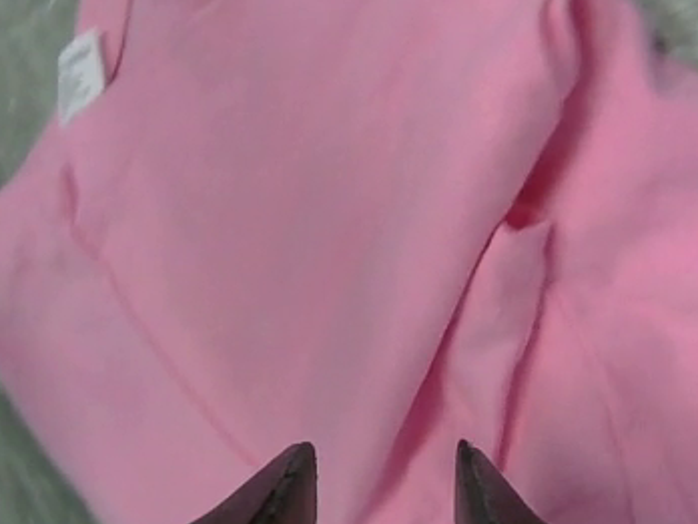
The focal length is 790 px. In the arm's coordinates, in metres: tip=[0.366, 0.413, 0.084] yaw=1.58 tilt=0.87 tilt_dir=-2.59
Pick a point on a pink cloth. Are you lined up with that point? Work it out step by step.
Pink cloth: pixel (388, 199)
Going straight down, the gripper lands at: (494, 416)
Gap right in the picture ≈ -0.031 m
Gap up in the picture ≈ 0.051 m
Picture right, in the arm's axes = (cos(yaw), sin(yaw)) = (cos(1.58), sin(1.58)) = (-0.009, 1.000)
Picture up, in the arm's axes = (-sin(yaw), cos(yaw)) = (-1.000, -0.009)
Move = gap right × picture right + gap up × picture up = -0.031 × (-0.009, 1.000) + 0.051 × (-1.000, -0.009) = (-0.051, -0.031) m
Target = tip + move = (0.366, 0.413) + (-0.051, -0.031) = (0.315, 0.382) m
Length of the move = √((-0.051)² + (-0.031)²) = 0.060 m
Lined up (within 0.02 m)? 0.060 ≥ 0.02, so no
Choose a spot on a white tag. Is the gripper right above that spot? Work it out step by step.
White tag: pixel (81, 69)
Going straight down, the gripper lands at: (494, 416)
Gap right in the picture ≈ -0.154 m
Gap up in the picture ≈ 0.097 m
Picture right, in the arm's axes = (cos(yaw), sin(yaw)) = (cos(1.58), sin(1.58)) = (-0.009, 1.000)
Picture up, in the arm's axes = (-sin(yaw), cos(yaw)) = (-1.000, -0.009)
Move = gap right × picture right + gap up × picture up = -0.154 × (-0.009, 1.000) + 0.097 × (-1.000, -0.009) = (-0.096, -0.155) m
Target = tip + move = (0.366, 0.413) + (-0.096, -0.155) = (0.270, 0.258) m
Length of the move = √((-0.096)² + (-0.155)²) = 0.182 m
Lined up (within 0.02 m)? 0.182 ≥ 0.02, so no
